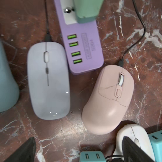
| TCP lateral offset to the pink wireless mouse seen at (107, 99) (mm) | right 41 |
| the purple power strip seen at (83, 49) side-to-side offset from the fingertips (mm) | right 6 |
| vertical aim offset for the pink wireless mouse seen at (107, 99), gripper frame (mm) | up 11 |
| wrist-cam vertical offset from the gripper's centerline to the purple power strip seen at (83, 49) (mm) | up 70 |
